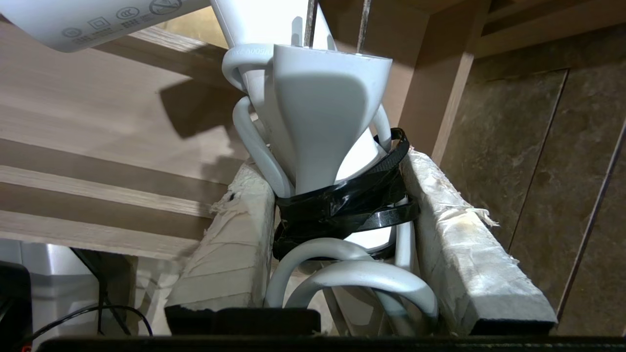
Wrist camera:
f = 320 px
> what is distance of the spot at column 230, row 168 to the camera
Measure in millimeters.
Approximately 492 mm.
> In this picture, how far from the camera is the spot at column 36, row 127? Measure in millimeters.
Close to 421 mm.
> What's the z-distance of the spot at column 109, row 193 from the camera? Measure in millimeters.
Maybe 354 mm.
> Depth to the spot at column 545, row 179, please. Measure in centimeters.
40.9 cm from the camera.
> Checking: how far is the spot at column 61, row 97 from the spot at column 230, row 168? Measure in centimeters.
Looks like 24.1 cm.
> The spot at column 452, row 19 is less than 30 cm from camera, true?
nope
